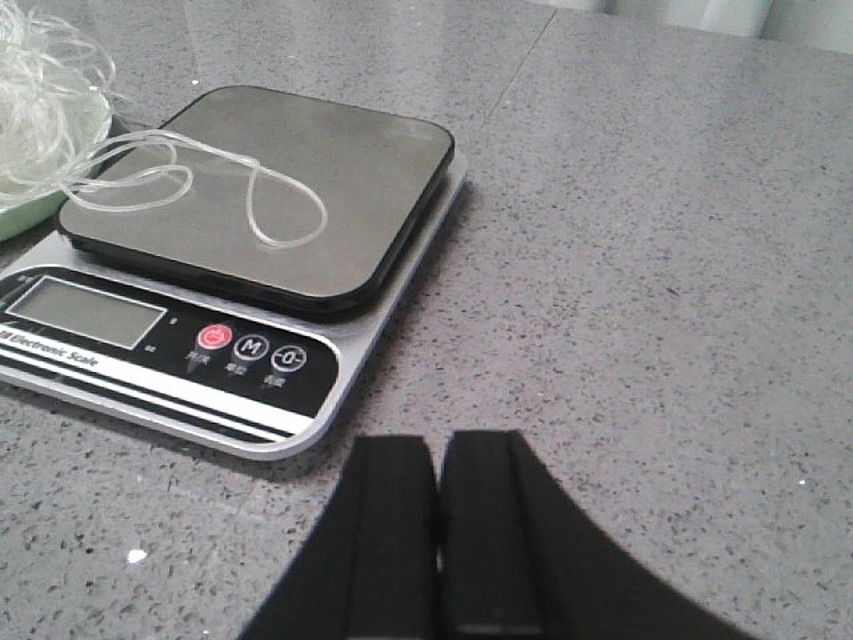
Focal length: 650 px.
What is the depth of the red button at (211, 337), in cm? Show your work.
True size ≈ 1.2 cm
Opposite edges: (198, 344), (229, 329)
Size in the image = √((229 − 198)² + (344 − 329)²) = 34 px
Depth = focal length × true size ÷ size in the image = 650 × 1.2 ÷ 34 = 22.9 cm
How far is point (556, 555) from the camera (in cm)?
7.4
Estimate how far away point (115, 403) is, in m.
0.218
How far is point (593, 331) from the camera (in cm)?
28.2
